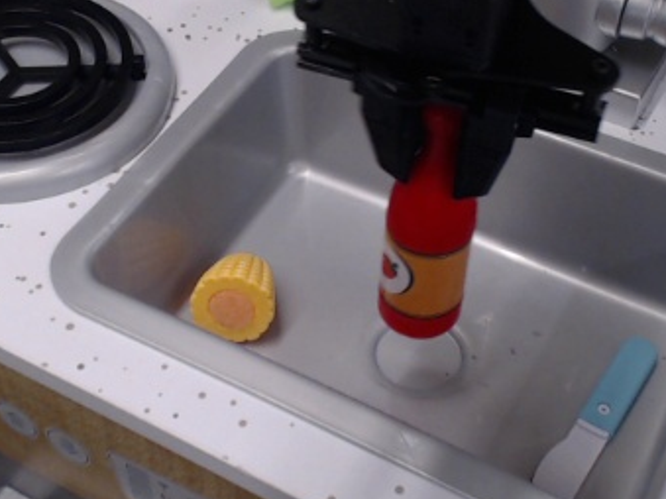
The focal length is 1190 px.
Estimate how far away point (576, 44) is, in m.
0.364
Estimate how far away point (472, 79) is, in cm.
38.0
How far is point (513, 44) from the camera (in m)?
0.364
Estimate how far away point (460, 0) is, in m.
0.338
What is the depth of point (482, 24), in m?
0.342
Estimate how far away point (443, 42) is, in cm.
35.4
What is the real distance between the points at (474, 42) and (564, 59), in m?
0.031
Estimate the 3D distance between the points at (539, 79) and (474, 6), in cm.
3.4
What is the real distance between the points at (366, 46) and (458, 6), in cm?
5.5
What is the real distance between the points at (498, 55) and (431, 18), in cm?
2.7
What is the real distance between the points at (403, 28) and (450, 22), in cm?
1.6
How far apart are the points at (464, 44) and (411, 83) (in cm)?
3.6
